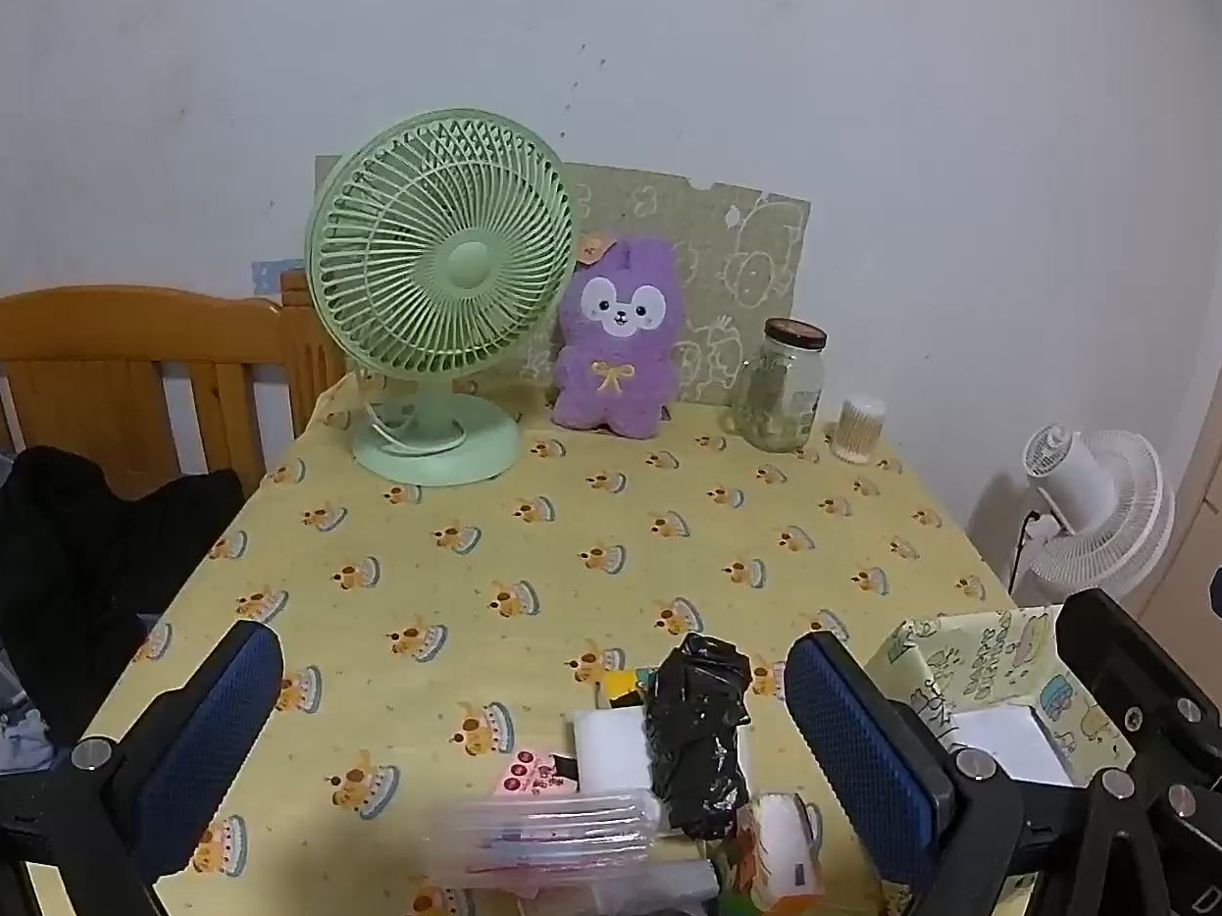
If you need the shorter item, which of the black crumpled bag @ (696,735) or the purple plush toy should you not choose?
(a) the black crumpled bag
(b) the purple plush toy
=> b
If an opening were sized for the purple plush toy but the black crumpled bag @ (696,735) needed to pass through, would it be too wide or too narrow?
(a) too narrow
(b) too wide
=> b
